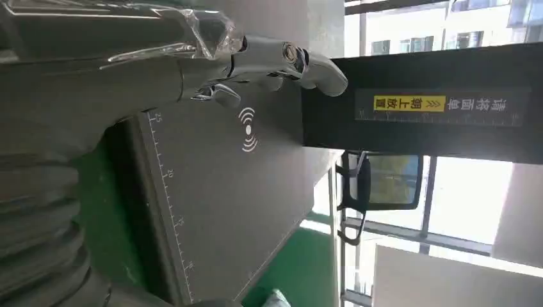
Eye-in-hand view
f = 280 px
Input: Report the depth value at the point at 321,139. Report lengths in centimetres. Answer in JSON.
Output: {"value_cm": 45.3}
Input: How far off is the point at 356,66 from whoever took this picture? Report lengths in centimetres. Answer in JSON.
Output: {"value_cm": 38.7}
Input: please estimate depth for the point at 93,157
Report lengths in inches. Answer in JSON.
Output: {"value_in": 8.4}
